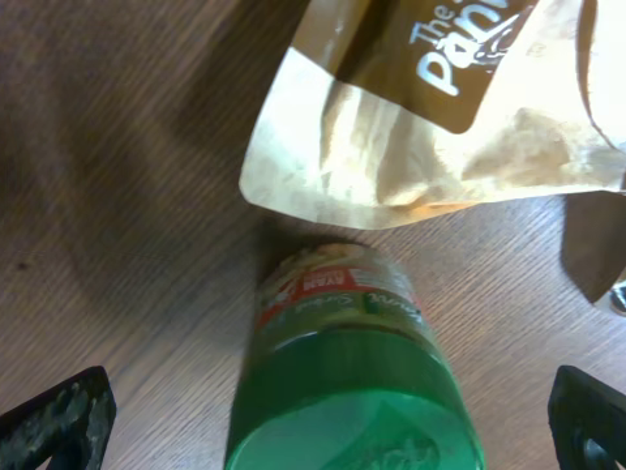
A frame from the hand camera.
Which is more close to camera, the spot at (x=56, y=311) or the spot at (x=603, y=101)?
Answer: The spot at (x=603, y=101)
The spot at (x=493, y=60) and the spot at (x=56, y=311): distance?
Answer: 0.187 metres
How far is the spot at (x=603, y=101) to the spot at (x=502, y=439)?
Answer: 0.173 metres
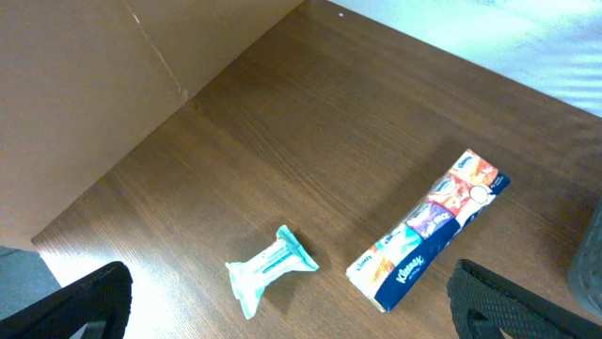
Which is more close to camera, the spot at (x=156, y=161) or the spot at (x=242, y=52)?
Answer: The spot at (x=156, y=161)
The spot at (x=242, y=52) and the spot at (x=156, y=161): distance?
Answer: 0.311 metres
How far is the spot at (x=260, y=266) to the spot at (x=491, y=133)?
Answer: 0.454 metres
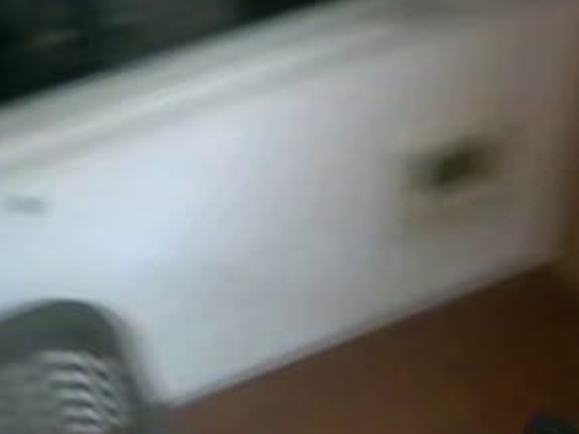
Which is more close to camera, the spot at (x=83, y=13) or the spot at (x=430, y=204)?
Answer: The spot at (x=83, y=13)
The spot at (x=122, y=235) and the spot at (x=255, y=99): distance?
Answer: 0.165 metres
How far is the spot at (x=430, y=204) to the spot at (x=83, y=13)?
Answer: 0.412 metres
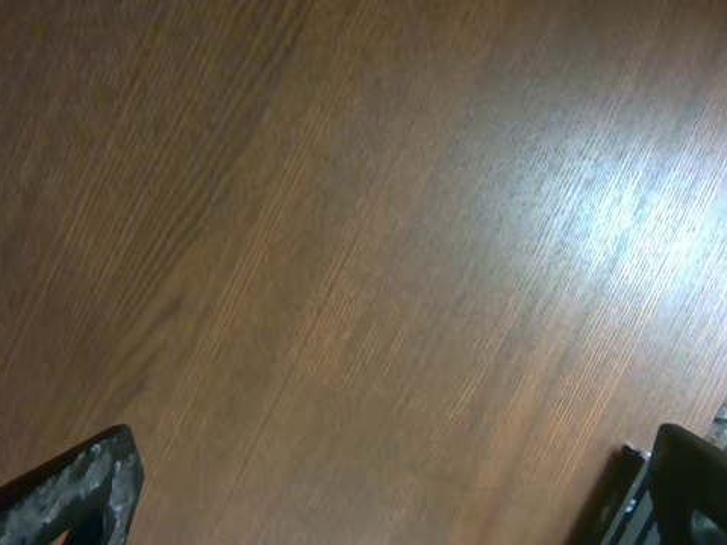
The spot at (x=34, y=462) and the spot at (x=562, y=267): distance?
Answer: 0.337 metres
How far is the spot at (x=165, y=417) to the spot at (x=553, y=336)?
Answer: 0.247 metres
